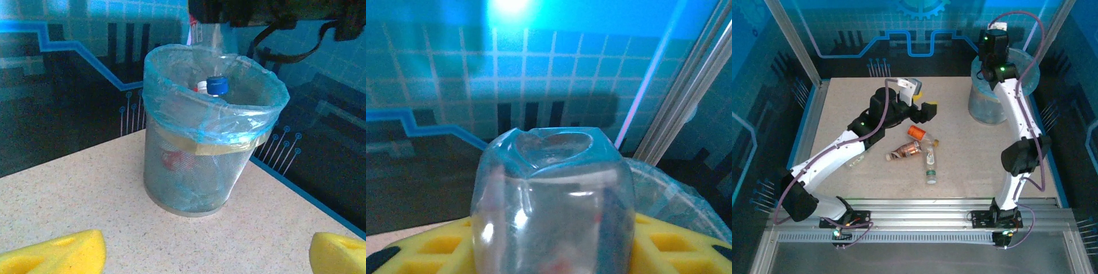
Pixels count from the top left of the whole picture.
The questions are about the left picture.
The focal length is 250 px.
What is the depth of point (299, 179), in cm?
71.7
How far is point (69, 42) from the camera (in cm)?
46.1
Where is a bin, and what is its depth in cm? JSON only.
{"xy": [190, 166], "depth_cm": 43.8}
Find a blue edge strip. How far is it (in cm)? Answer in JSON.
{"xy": [304, 193], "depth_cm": 70.2}
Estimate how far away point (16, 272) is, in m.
0.070
